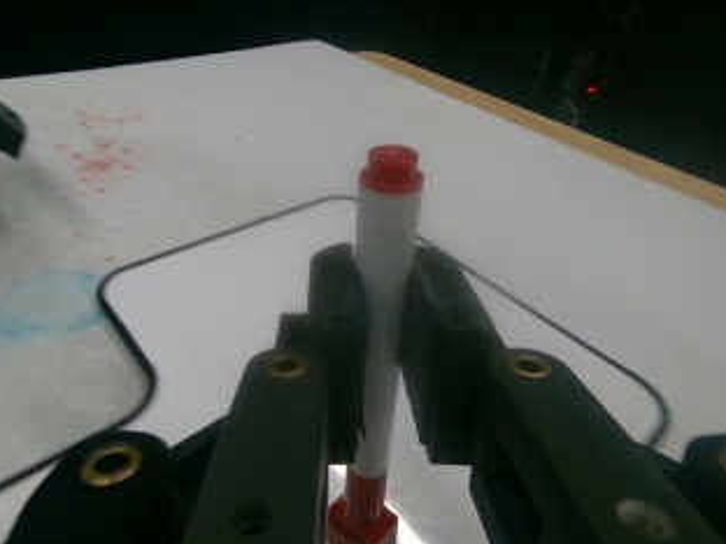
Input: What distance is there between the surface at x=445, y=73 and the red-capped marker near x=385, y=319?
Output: Best guess: 1504 millimetres.
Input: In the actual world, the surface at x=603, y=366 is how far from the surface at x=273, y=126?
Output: 286 millimetres or so.
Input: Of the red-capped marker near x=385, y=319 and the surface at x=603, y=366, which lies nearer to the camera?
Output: The red-capped marker near x=385, y=319 is in front.
